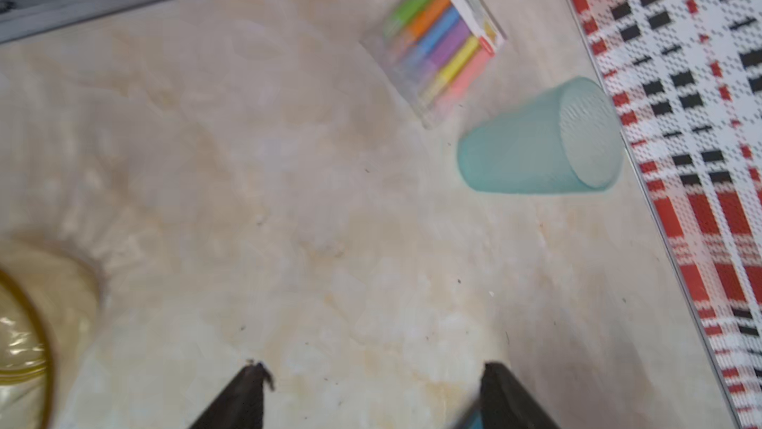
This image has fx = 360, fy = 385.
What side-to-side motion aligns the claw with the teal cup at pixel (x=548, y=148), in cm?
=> 12.3 cm right, roughly.
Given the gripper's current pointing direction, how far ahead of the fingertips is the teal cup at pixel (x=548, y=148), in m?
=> Around 0.170 m to go.
